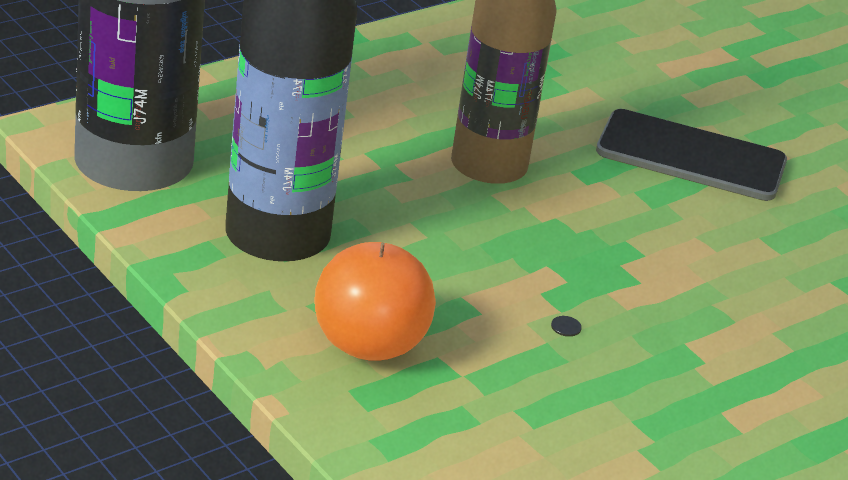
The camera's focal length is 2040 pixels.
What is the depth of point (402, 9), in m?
3.25
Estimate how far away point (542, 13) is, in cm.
147.6
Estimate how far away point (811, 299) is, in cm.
147.8
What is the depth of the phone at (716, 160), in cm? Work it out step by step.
Physical span ~ 14.4 cm
Opposite edges: (603, 130), (780, 177)
Apparent span = sqrt((780 - 603)**2 + (177 - 130)**2) = 183 px
Distance from the camera = focal length * physical span / apparent span = 2040 * 14.4 / 183 = 160.5 cm
